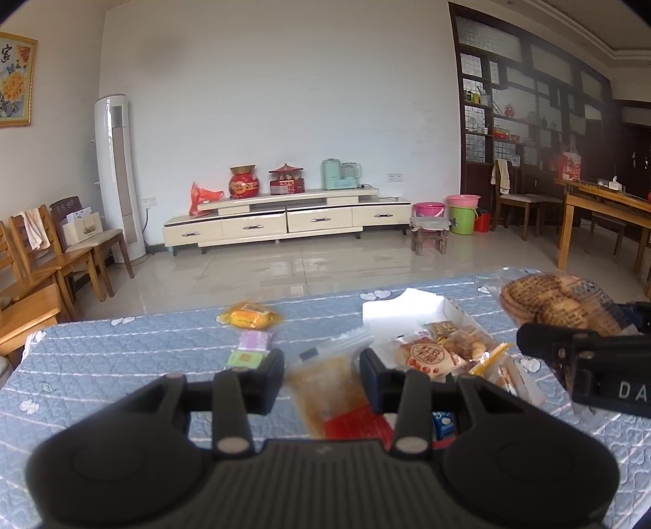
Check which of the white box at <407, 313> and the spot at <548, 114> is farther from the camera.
The spot at <548, 114> is further away.
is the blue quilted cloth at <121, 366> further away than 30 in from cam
No
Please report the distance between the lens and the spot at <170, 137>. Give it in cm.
Maybe 225.0 cm.
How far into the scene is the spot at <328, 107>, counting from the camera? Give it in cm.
Close to 234.9 cm.
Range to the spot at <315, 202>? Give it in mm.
I'd estimate 2532 mm.
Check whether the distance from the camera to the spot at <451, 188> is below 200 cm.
No
